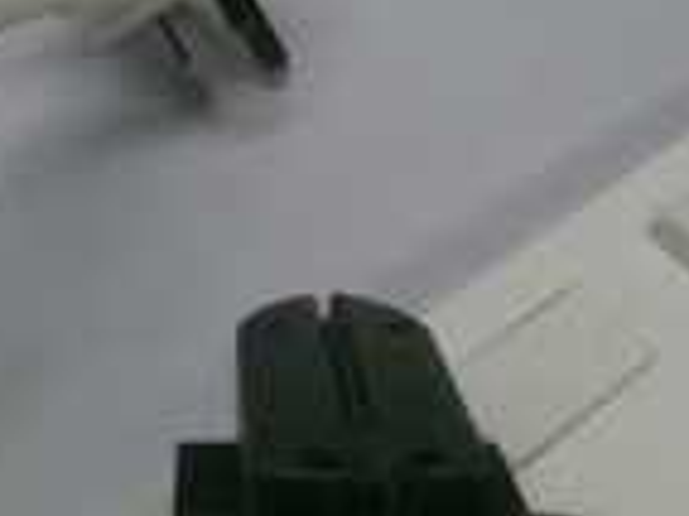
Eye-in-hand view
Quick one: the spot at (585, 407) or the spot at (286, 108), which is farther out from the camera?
the spot at (286, 108)
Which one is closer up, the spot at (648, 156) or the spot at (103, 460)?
the spot at (103, 460)
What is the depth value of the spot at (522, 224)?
7.0 inches
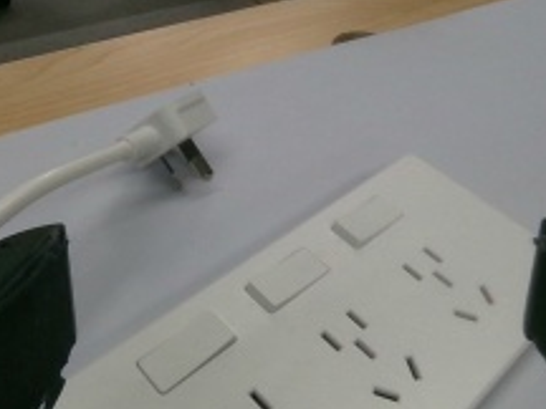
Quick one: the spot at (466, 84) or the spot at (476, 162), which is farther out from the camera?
the spot at (466, 84)
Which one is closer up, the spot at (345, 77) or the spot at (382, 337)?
the spot at (382, 337)
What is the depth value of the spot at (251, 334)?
6.9 inches
